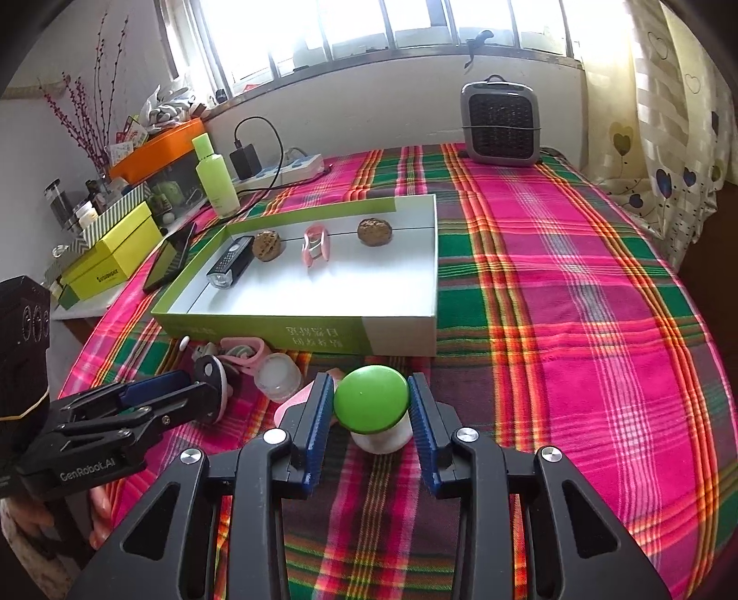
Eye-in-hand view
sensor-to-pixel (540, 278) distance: 18.5 centimetres.
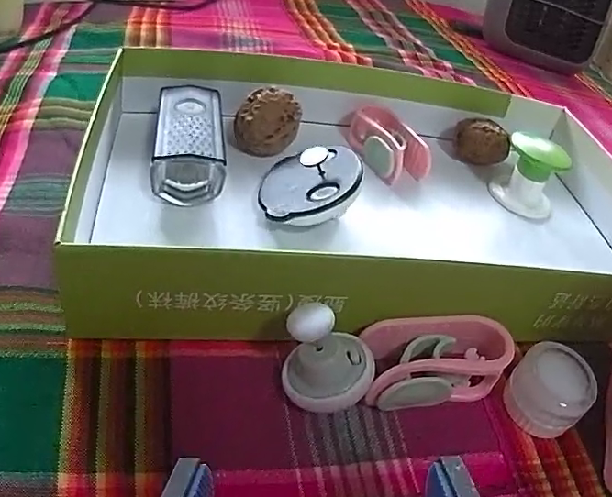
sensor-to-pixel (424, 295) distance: 16.3 centimetres.
